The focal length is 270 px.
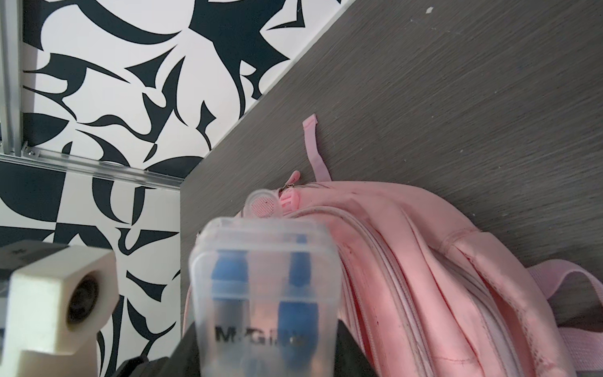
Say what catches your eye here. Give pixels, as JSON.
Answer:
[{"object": "clear plastic pen case", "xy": [265, 310]}]

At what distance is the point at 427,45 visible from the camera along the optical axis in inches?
12.74

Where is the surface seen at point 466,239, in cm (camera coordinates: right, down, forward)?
(12.6, 3.7, 23.2)

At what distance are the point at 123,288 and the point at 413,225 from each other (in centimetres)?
71.6

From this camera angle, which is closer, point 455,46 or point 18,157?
point 455,46

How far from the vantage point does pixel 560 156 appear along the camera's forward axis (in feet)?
0.777

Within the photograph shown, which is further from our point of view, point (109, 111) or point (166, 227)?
point (166, 227)

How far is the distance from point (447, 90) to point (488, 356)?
22.7cm

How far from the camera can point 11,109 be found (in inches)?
17.87

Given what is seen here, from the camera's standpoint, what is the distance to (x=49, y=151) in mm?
608

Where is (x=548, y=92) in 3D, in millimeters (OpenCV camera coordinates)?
(198, -74, 247)

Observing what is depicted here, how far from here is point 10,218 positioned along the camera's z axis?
1.755ft

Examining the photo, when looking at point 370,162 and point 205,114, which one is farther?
point 205,114

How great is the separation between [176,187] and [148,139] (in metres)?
0.208

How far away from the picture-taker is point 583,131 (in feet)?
0.757

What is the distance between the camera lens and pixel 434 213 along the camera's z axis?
0.260m

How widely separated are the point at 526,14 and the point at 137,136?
709mm

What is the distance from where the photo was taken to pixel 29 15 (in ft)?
1.156
